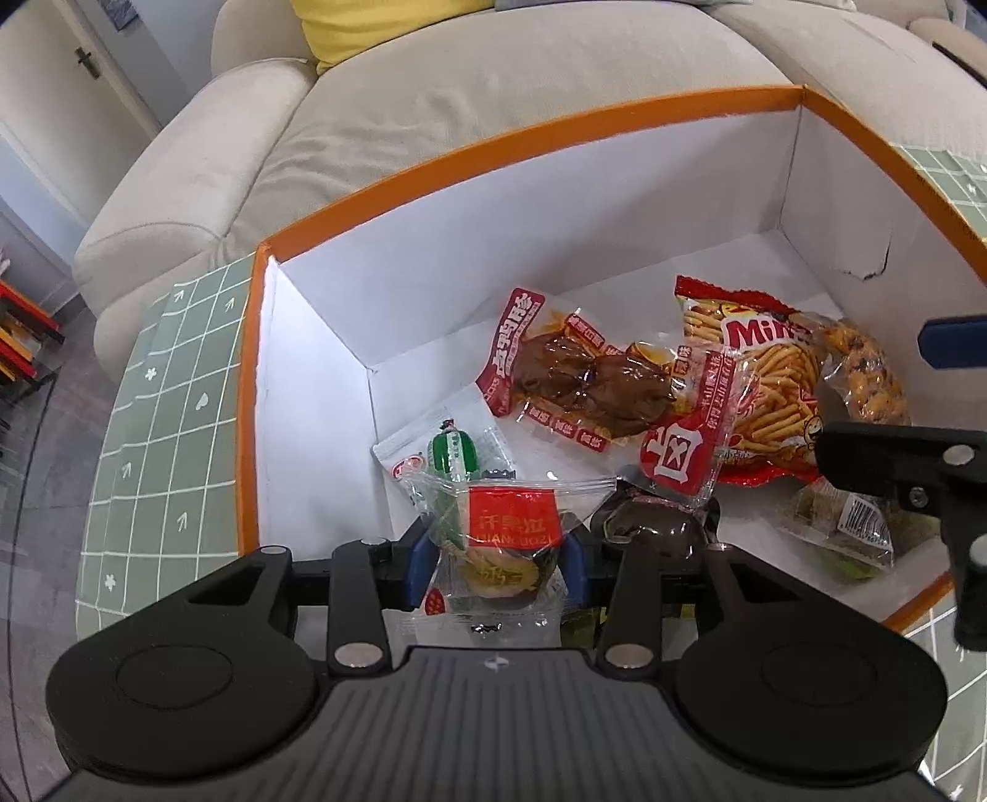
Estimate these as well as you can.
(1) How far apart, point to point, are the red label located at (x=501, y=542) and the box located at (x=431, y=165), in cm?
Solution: Approximately 15 centimeters.
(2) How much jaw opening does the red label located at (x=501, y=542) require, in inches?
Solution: Approximately 1 inch.
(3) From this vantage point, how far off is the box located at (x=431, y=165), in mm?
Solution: Approximately 169 millimeters.
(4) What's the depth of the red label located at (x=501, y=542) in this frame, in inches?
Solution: Approximately 5 inches.
